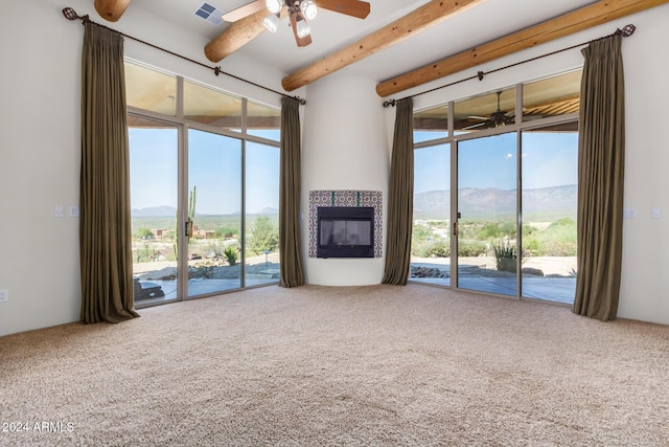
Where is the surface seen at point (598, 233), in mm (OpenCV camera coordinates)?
(2924, 116, 3758)

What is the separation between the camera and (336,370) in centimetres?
238

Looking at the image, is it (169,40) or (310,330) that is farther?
(169,40)

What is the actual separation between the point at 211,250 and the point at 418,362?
10.8 ft

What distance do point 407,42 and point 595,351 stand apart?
13.2ft

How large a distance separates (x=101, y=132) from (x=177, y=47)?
1.48 metres

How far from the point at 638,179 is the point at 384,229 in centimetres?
324

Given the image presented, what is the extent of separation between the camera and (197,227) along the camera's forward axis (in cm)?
456

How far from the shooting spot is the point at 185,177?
4.40 metres

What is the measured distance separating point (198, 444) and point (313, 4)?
3041 millimetres

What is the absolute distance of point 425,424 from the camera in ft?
5.72

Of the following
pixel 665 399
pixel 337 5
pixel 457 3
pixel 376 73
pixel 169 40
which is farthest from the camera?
pixel 376 73

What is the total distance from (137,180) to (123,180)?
1.17 feet

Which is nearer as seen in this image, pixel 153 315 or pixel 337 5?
pixel 337 5

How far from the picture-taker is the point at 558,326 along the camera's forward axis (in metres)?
3.41

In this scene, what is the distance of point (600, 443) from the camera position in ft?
5.24

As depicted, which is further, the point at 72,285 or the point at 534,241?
the point at 534,241

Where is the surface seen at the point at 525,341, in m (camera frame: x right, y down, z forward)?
(1.66, 1.03, 2.96)

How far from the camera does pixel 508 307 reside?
13.6ft

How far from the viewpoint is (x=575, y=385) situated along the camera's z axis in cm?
216

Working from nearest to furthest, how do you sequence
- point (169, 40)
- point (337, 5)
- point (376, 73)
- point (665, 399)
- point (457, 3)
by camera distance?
point (665, 399), point (337, 5), point (457, 3), point (169, 40), point (376, 73)

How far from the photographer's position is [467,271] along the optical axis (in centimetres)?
509

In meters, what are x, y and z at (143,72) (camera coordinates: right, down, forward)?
(-2.26, -1.79, 4.02)
